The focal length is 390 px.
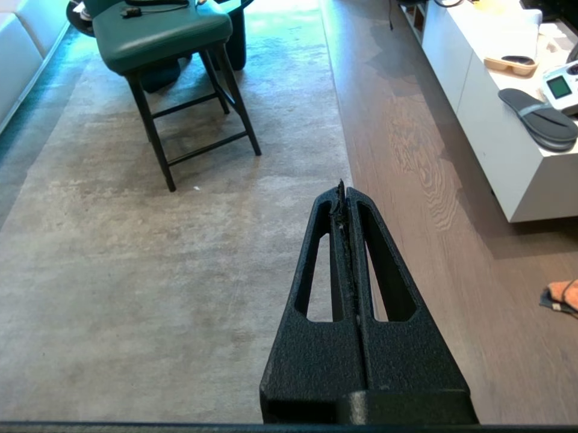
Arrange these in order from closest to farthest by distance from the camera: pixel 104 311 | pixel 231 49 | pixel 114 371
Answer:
pixel 114 371 < pixel 104 311 < pixel 231 49

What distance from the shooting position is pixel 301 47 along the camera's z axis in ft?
7.566

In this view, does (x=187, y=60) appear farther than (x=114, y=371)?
Yes

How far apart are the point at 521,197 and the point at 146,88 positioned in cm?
188.0

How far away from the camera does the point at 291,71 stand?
215.2cm

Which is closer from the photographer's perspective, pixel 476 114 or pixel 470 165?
pixel 476 114

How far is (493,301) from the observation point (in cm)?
119.4

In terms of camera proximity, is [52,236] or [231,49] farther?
[231,49]

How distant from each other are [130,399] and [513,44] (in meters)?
1.646

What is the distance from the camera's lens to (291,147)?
1.760m

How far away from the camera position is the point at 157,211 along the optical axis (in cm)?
160.7

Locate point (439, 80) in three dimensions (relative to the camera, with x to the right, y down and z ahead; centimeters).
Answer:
(70.5, -63.9, 179.6)

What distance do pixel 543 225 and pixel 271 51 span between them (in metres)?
1.720

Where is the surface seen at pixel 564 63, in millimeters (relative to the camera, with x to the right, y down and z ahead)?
(922, -514, 1254)

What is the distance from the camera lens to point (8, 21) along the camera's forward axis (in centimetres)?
201.0

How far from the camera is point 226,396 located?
1119 millimetres

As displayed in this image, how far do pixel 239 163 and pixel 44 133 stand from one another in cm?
109.2

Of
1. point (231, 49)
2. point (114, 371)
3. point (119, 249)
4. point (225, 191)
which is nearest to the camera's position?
point (114, 371)

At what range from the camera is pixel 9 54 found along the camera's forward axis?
1.992 m

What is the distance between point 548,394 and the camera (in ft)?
3.307

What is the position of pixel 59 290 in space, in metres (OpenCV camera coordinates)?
(-0.815, 0.266, 1.419)

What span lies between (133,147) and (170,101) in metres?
0.361

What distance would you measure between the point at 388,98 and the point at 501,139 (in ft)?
2.534
